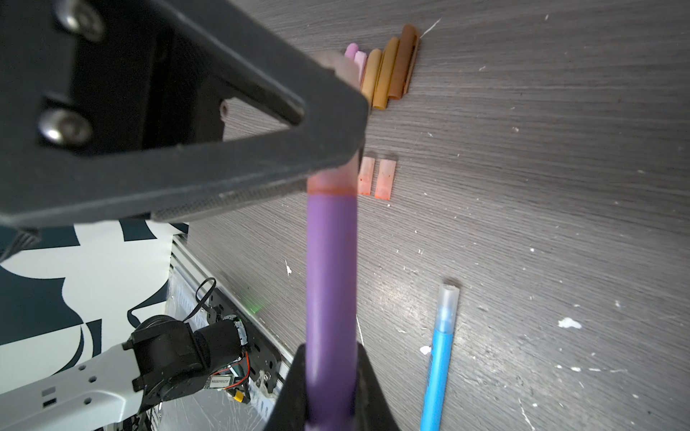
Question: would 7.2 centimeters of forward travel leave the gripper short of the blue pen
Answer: yep

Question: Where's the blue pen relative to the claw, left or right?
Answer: right

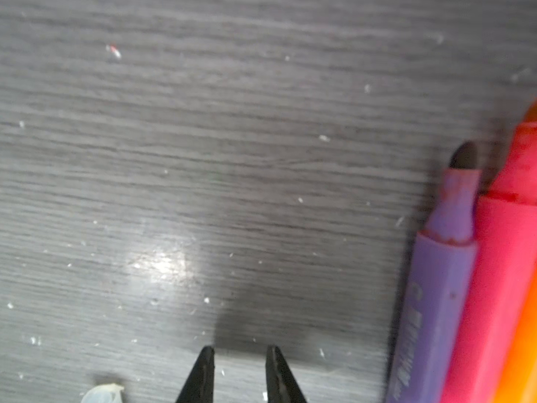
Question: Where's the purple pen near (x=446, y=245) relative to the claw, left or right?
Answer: right

